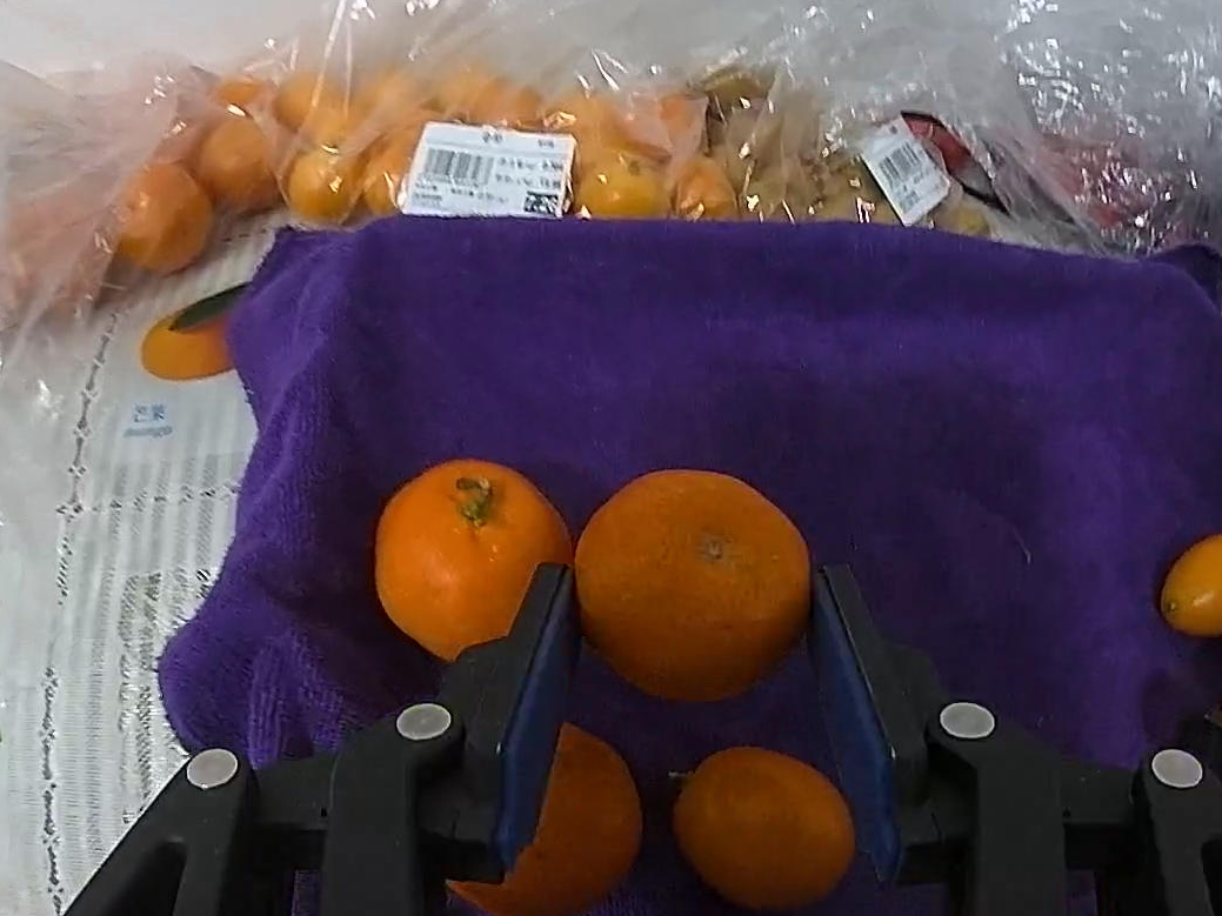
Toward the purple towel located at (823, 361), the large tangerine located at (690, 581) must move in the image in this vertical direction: up.
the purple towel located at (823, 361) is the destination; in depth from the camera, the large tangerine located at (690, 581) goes farther
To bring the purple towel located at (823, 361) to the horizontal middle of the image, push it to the left.
